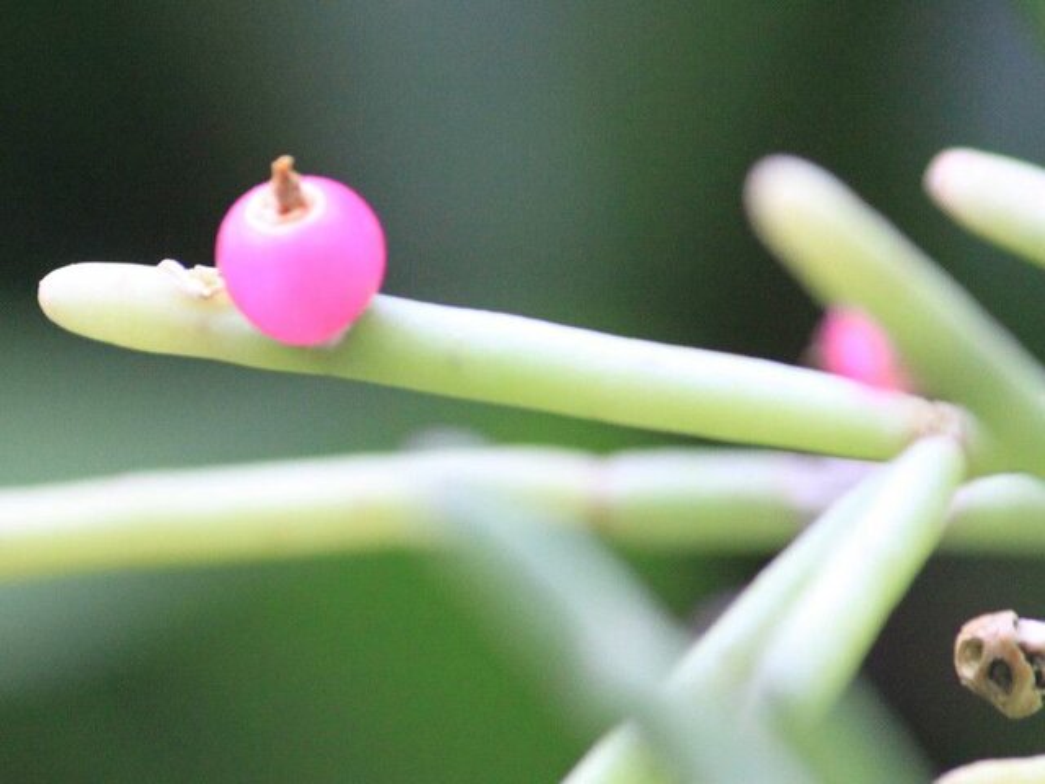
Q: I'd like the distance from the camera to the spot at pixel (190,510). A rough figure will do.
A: roughly 100 mm
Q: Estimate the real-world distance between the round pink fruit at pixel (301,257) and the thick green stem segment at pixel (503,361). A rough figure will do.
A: roughly 8 mm
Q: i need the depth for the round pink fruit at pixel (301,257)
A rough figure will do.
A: roughly 89 mm
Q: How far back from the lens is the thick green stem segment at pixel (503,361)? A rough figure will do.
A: roughly 90 mm
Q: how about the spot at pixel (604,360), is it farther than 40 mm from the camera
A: yes
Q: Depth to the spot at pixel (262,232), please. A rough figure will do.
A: roughly 89 mm
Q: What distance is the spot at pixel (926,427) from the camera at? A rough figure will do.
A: roughly 94 mm
